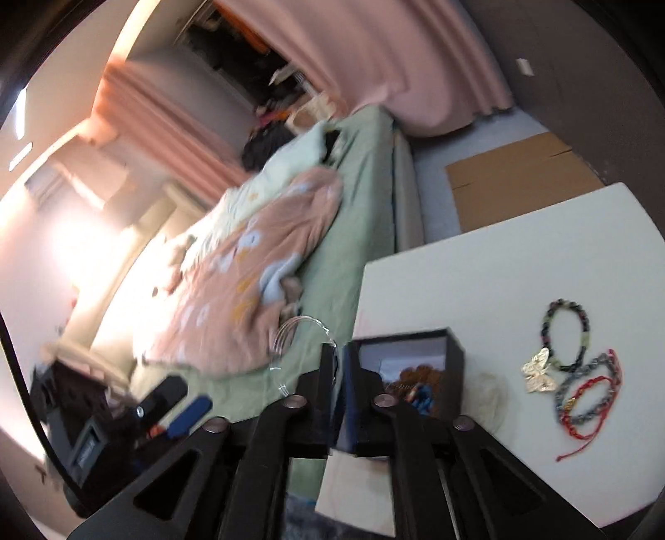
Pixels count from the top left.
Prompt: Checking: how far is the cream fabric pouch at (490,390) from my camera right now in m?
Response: About 0.190 meters

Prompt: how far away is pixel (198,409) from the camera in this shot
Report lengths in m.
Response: About 0.197 meters

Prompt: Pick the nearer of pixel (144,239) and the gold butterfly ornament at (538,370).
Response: The gold butterfly ornament at (538,370)

